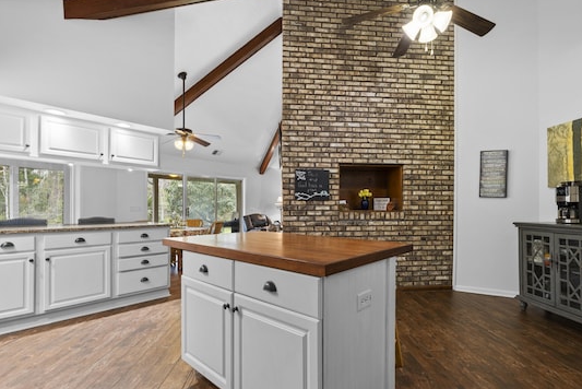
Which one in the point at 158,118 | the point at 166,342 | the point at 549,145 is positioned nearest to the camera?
the point at 166,342

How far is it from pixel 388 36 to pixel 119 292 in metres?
4.39

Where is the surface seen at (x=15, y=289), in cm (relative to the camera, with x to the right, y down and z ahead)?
(-237, 82, 297)

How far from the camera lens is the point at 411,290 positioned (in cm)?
402

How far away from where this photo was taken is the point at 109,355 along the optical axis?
7.94ft

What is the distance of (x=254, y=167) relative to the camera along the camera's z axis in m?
10.4

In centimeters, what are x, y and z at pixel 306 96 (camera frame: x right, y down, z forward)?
(20, -122, 411)

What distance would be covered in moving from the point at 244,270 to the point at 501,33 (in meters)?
4.21

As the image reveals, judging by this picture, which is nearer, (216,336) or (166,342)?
(216,336)

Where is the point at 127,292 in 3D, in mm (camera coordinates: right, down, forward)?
(-1761, 1064, 3634)

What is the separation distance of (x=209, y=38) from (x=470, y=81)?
3803 millimetres

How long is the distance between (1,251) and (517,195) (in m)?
5.18

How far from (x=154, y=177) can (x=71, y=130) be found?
11.2 feet

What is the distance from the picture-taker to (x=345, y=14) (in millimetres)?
4182

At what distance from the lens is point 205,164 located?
28.8ft

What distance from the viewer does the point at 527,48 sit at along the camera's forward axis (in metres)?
3.68

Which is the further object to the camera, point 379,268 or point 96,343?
point 96,343

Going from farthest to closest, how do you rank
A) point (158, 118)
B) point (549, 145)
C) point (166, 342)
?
1. point (158, 118)
2. point (549, 145)
3. point (166, 342)

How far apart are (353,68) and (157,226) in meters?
3.09

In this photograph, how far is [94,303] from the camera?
11.3 ft

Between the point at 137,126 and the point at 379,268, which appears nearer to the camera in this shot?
the point at 379,268

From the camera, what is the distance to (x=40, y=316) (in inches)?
123

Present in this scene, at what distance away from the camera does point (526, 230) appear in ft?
10.3
